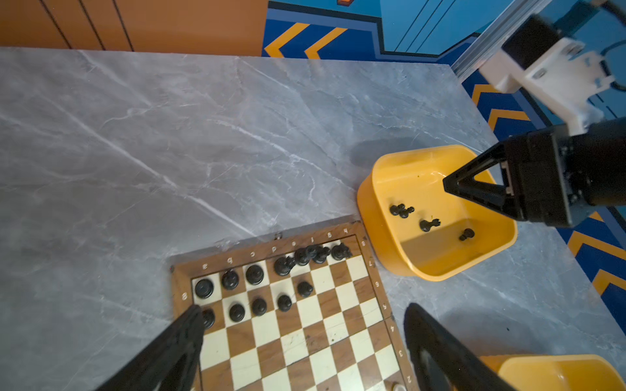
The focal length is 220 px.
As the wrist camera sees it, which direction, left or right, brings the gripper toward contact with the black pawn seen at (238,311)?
Left
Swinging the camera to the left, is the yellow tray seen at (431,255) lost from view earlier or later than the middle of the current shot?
Earlier
